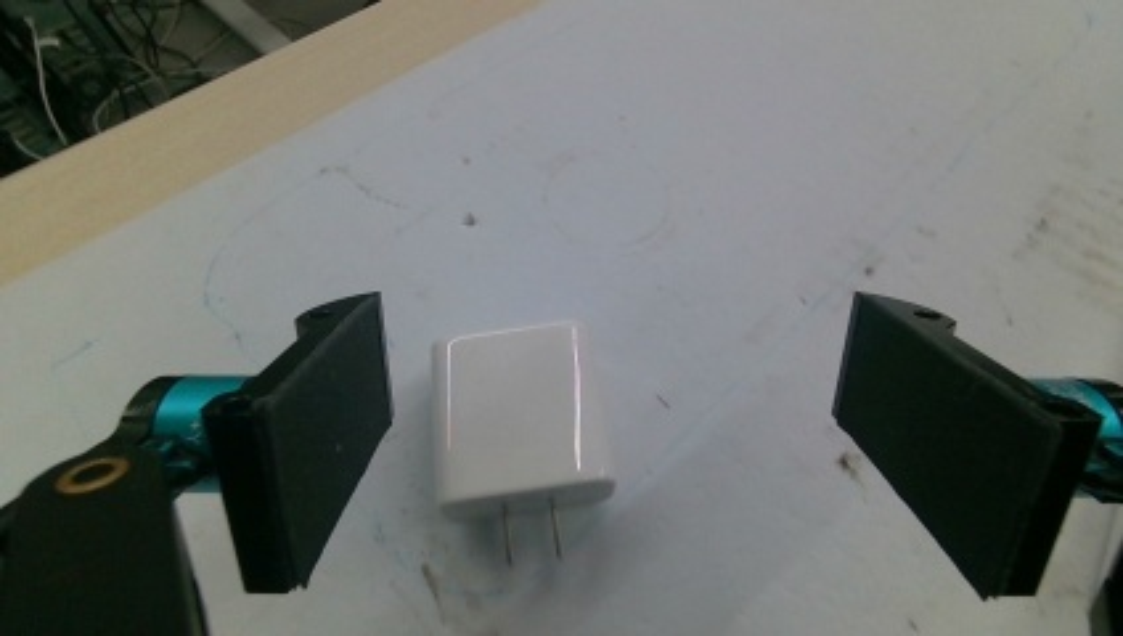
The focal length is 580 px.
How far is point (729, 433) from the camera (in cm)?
17.7
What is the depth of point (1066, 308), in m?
0.200
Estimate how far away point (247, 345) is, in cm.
19.4
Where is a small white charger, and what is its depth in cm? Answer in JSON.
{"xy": [523, 412], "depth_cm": 15.2}
